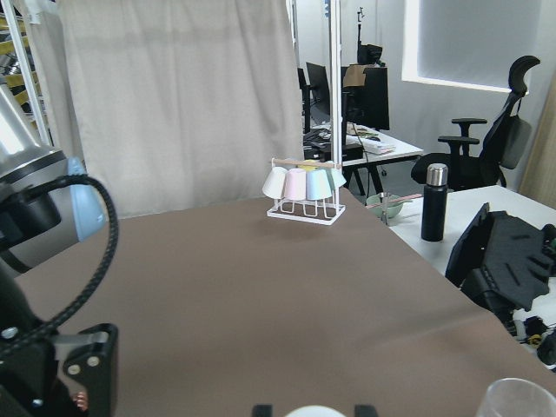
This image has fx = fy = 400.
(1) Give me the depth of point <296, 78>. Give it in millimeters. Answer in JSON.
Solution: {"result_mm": 1945}
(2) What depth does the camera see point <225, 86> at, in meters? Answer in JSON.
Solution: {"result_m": 1.918}
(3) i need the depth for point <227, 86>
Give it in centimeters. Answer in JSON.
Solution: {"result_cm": 192.1}
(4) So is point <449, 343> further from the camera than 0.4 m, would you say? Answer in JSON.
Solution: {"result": true}
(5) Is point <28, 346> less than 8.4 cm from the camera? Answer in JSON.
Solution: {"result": false}
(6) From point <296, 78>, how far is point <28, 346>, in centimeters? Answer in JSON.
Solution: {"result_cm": 188.7}
